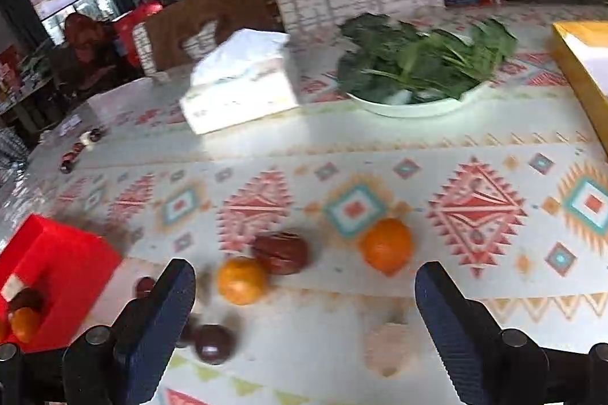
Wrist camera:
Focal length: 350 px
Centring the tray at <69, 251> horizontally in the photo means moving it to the right.
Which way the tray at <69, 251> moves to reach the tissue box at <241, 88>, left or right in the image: right.
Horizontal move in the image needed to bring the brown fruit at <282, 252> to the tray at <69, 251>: left.
